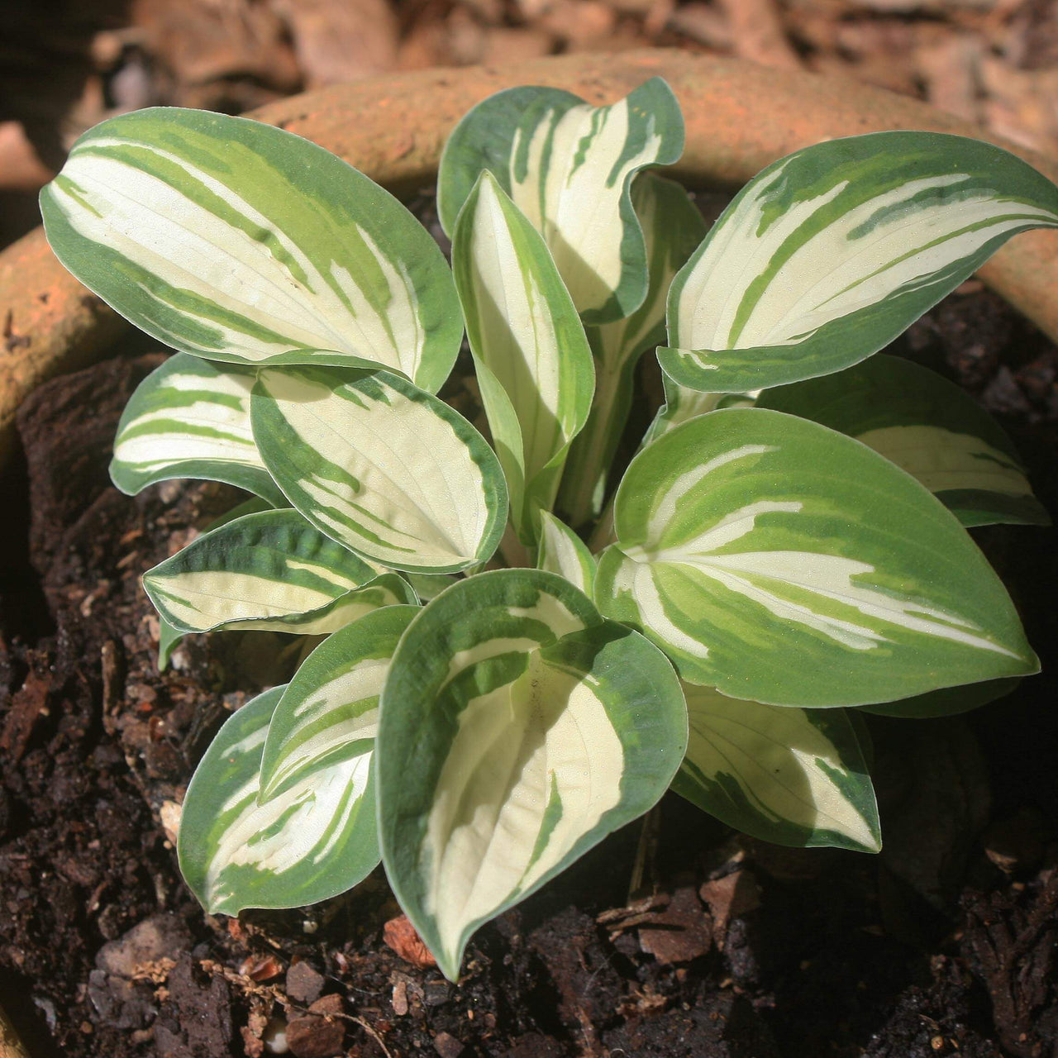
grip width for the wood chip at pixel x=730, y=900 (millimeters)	9
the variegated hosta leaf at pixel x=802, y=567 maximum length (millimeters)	63
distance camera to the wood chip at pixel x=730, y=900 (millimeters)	236
